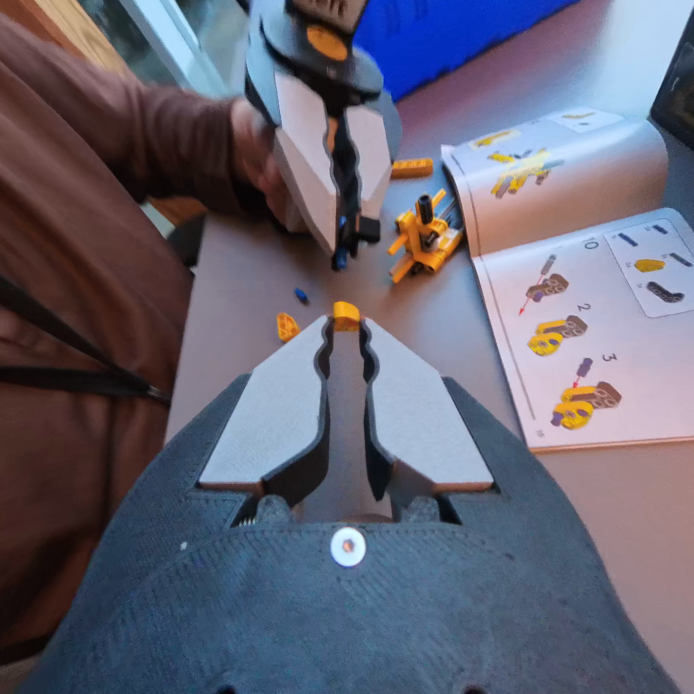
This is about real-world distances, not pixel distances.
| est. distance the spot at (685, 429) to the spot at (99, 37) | 1.255 metres |
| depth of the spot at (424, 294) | 0.195 metres |
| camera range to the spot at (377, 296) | 0.208 metres |
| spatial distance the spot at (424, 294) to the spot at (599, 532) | 0.144 metres |
